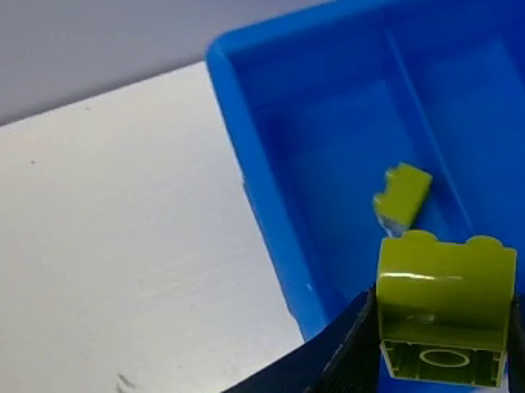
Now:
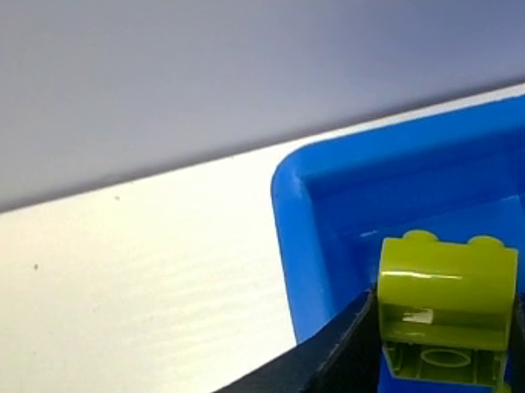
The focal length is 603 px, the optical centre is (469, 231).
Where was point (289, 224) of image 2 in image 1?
[221, 82]
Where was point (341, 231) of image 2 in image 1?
[258, 108]
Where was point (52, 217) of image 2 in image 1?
[37, 127]
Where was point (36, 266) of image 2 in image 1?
[32, 162]
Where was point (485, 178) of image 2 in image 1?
[353, 60]
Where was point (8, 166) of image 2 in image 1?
[5, 83]
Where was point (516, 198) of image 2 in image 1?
[382, 81]
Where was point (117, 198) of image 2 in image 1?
[86, 110]
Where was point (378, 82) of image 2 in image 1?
[272, 5]
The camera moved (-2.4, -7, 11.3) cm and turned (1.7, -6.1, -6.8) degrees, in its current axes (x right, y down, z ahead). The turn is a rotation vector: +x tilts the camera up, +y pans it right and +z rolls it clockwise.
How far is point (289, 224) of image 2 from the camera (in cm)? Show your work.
Same point in image 1: (221, 82)
Lens distortion: small
Without the rotation = (221, 82) rotated by (-1.7, 6.1, 6.8) degrees = (312, 82)
Parallax in y = 82 - 224 = -142 px
Pixels from centre = 82 - 231 = -149 px
Depth = (focal length × move down - pixels from centre × move ahead) / parallax = (603 × (-7) - (-149) × 11.3) / (-142) = (-4221 - (-1683.7)) / (-142) = -2537.3 / (-142) = 17.9 cm
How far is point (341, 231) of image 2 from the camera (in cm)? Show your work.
Same point in image 1: (258, 108)
Lens distortion: small
Without the rotation = (258, 108) rotated by (-1.7, 6.1, 6.8) degrees = (343, 110)
Parallax in y = 110 - 231 = -121 px
Pixels from centre = 110 - 231 = -121 px
Depth = (focal length × move down - pixels from centre × move ahead) / parallax = (603 × (-7) - (-121) × 11.3) / (-121) = (-4221 - (-1367.3)) / (-121) = -2853.7 / (-121) = 23.6 cm
